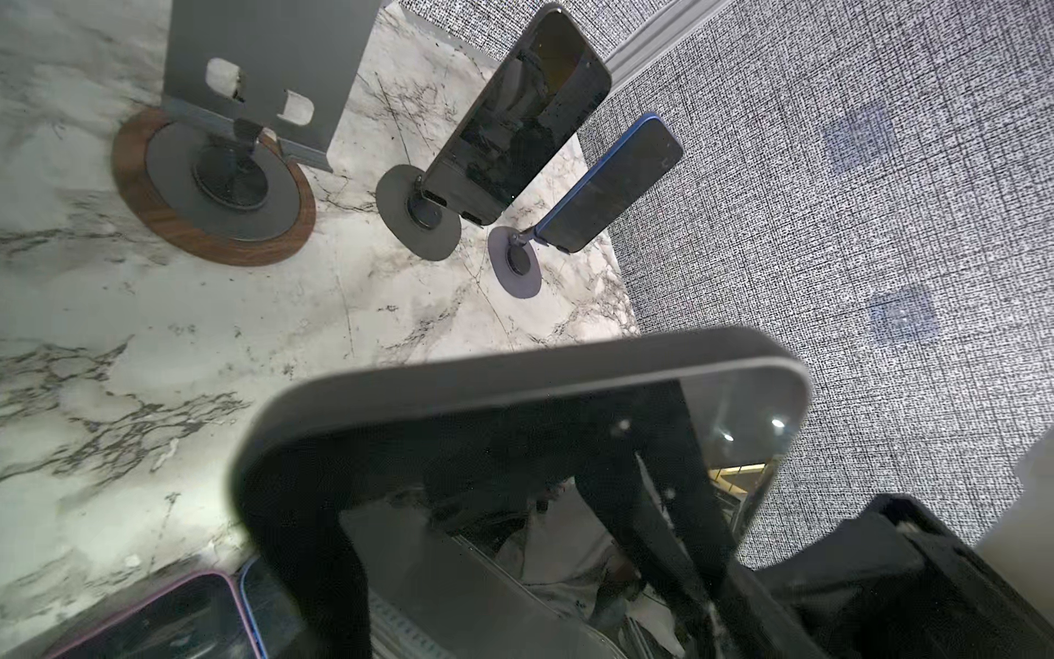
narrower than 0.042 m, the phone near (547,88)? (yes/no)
No
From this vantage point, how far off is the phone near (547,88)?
24.6 cm
